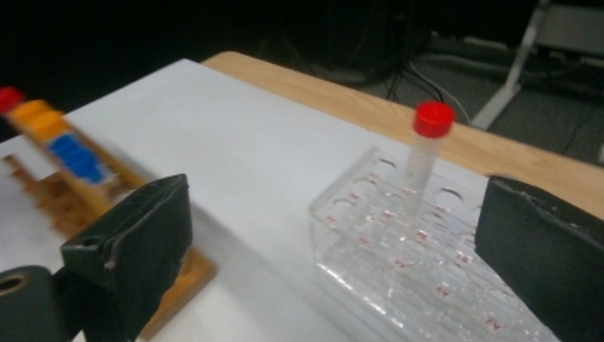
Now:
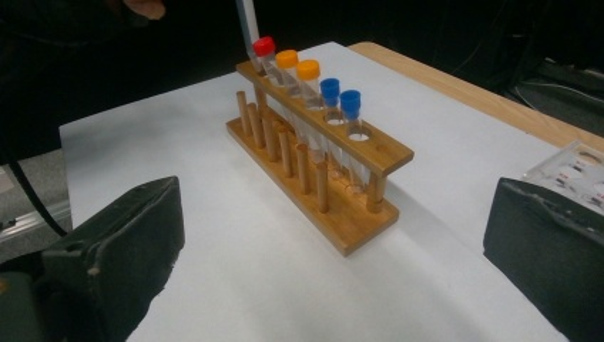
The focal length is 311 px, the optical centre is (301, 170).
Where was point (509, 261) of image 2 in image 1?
on the gripper
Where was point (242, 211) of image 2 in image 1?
hidden
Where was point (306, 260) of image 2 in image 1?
out of view
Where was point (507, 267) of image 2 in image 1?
on the gripper
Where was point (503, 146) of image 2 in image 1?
[344, 150]
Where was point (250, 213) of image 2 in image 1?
hidden
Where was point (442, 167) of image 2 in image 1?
[277, 190]
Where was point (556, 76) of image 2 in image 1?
[443, 48]
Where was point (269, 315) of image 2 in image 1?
out of view
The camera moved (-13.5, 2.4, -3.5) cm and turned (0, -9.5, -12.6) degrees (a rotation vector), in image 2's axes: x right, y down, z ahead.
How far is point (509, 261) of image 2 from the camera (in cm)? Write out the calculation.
Same point in image 1: it moves with the camera, so can't triangulate
Estimated depth ~ 8.0 cm
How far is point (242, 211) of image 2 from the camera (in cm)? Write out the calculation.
Same point in image 1: hidden, so can't triangulate
Estimated depth ~ 31.7 cm
